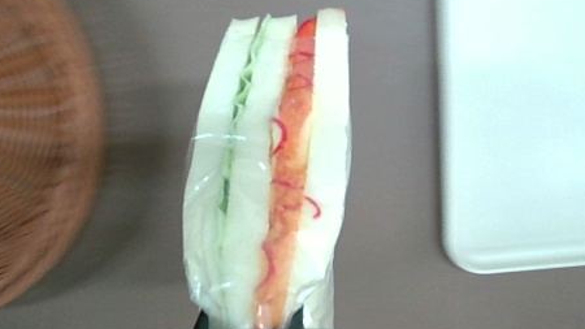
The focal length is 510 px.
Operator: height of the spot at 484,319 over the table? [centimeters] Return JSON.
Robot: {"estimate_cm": 0.0}
